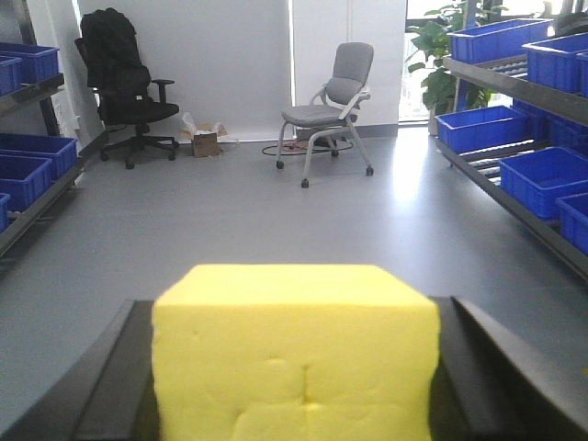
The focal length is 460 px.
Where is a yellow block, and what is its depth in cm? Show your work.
Pixel: (272, 353)
Endpoints: (152, 352), (437, 352)
Size in pixels = 437 - 152 = 285 px
Physical size ≈ 5.2 cm
Depth = focal length · physical size / size in pixels = 460 · 5.2 / 285 = 8.4 cm
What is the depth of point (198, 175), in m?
3.243
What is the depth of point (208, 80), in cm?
380.4
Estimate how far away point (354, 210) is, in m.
2.594
